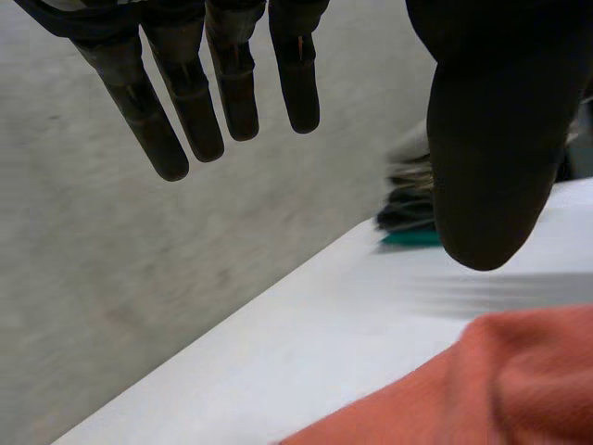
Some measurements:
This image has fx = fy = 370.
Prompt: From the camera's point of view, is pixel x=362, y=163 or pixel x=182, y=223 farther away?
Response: pixel x=362, y=163

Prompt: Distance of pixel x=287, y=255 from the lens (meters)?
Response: 0.800 m

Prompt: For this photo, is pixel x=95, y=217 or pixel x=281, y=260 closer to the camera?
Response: pixel x=95, y=217

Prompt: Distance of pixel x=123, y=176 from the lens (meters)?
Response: 0.602 m

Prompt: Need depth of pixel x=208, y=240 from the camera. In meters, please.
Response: 0.686 m

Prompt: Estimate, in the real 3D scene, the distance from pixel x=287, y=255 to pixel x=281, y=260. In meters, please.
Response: 0.021 m

